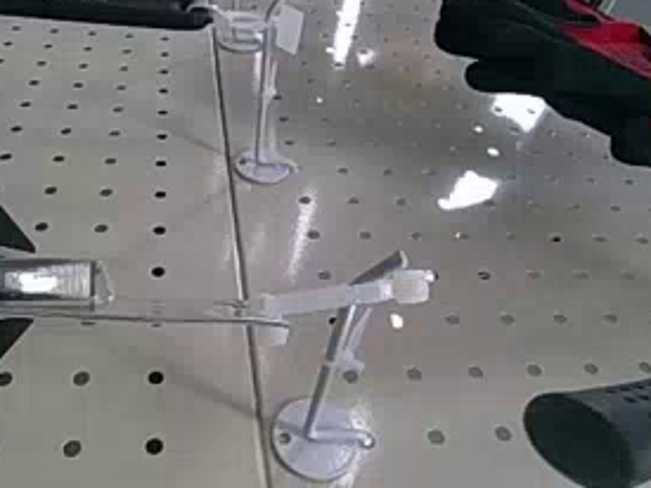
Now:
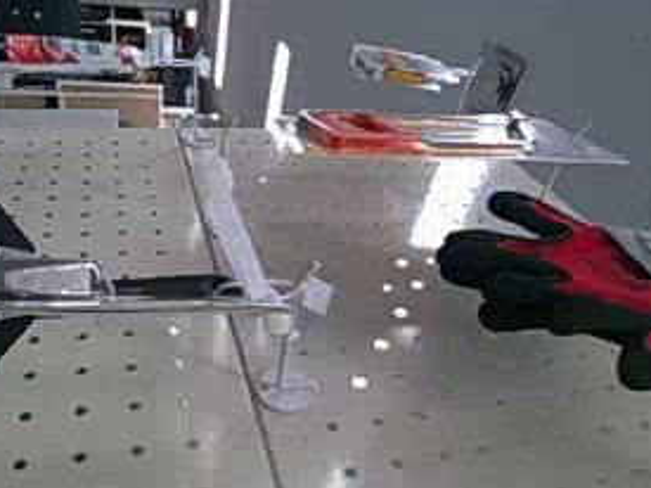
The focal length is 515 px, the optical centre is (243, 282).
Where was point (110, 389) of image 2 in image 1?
[90, 147]
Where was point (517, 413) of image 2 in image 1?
[505, 215]
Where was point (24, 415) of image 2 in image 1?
[5, 156]
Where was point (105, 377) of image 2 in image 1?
[87, 138]
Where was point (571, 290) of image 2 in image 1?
[571, 44]
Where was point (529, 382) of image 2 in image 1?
[526, 194]
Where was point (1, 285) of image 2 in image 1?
on the gripper
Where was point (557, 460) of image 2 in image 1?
[537, 255]
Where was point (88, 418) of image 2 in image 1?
[65, 164]
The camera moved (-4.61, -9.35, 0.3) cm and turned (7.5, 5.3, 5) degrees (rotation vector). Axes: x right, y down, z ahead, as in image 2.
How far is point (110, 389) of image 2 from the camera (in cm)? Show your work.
Same point in image 1: (90, 147)
Lens distortion: small
Corrected for the turn = (90, 147) rotated by (-7.5, -5.3, -5) degrees = (32, 230)
Disparity in y = 230 - 389 = -159 px
Pixels from centre = 230 - 282 = -52 px
Depth = (focal length * move down - pixels from centre * move ahead) / disparity = (515 * (-9.35) - (-52) * 0.3) / (-159) = (-4815.25 - (-15.6)) / (-159) = -4799.65 / (-159) = 30.2 cm
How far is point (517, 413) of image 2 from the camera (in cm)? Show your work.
Same point in image 1: (505, 215)
Lens distortion: small
Corrected for the turn = (505, 215) rotated by (-7.5, -5.3, -5) degrees = (442, 265)
Disparity in y = 265 - 413 = -148 px
Pixels from centre = 265 - 282 = -17 px
Depth = (focal length * move down - pixels from centre * move ahead) / disparity = (515 * (-9.35) - (-17) * 0.3) / (-148) = (-4815.25 - (-5.1)) / (-148) = -4810.15 / (-148) = 32.5 cm
